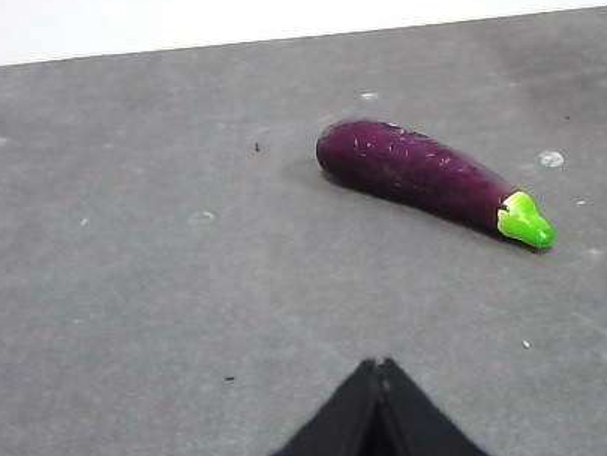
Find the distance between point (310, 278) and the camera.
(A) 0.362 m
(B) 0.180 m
(A) 0.362 m
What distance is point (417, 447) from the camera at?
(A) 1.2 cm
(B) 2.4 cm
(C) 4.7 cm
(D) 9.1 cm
(D) 9.1 cm
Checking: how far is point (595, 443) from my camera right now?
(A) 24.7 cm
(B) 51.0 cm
(A) 24.7 cm
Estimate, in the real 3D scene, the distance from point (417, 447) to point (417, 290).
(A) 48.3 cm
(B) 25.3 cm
(B) 25.3 cm
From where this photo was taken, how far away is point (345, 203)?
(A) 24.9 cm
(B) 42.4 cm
(B) 42.4 cm
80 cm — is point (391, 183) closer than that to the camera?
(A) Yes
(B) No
(A) Yes
